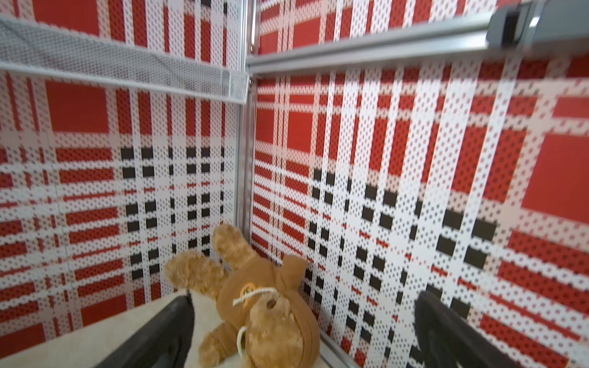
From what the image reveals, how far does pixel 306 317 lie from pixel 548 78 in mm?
382

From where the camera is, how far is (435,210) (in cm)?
28.6

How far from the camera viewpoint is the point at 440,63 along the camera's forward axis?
0.259 metres

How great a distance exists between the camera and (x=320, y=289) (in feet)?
1.529

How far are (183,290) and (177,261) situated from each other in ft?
0.367

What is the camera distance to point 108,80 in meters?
0.331

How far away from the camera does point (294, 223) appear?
0.498 m

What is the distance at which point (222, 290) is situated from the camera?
426 millimetres

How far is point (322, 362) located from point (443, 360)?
1.219ft

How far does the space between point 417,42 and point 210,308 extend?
0.532 meters

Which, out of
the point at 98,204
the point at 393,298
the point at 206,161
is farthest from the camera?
the point at 206,161

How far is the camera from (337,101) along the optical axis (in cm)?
37.3

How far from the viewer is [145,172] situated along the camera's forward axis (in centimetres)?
45.3

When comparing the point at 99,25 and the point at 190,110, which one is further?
the point at 190,110

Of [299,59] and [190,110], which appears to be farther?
[190,110]

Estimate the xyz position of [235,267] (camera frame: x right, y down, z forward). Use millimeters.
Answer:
(-118, 158, 464)

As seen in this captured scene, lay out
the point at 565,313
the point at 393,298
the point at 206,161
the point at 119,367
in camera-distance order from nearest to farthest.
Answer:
the point at 119,367, the point at 565,313, the point at 393,298, the point at 206,161

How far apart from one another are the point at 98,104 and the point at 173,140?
123 millimetres

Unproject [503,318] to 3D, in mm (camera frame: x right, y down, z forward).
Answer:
(235, 142, 250)

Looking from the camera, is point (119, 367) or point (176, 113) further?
point (176, 113)

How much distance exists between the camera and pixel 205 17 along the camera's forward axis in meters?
0.441

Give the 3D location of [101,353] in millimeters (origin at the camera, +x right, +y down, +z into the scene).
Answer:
(-300, 246, 361)

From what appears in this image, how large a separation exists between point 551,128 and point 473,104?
0.217ft
